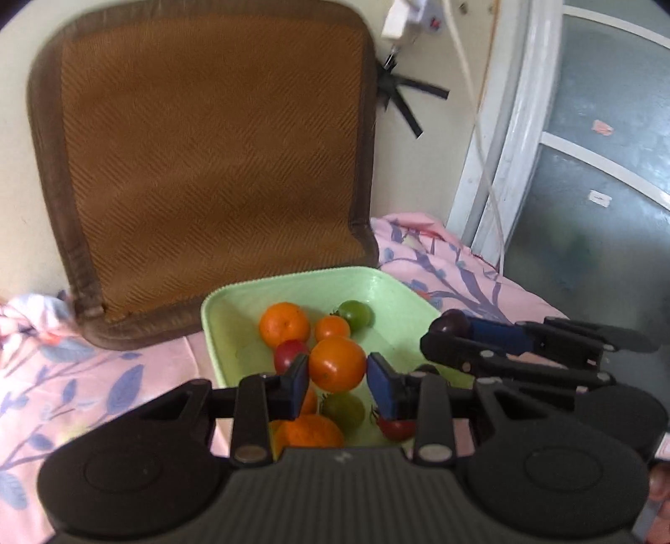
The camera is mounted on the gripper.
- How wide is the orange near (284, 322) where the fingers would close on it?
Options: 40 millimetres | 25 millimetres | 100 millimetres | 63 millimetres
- 40 millimetres
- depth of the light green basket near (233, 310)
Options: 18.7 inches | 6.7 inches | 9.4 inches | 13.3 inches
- 9.4 inches
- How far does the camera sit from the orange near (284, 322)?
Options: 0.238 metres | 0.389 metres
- 0.238 metres
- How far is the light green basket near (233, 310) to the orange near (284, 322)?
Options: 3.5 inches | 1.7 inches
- 1.7 inches
